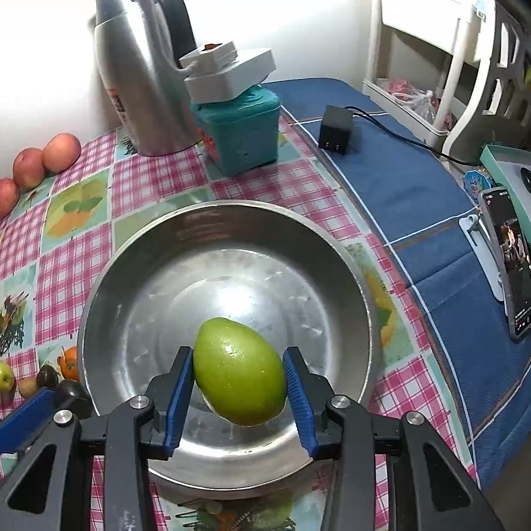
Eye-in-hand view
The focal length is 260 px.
estimated width of the green fruit at pixel x=238, y=371: 0.04 m.
farthest of the charger at pixel x=337, y=120 and the green fruit at pixel x=238, y=371: The charger.
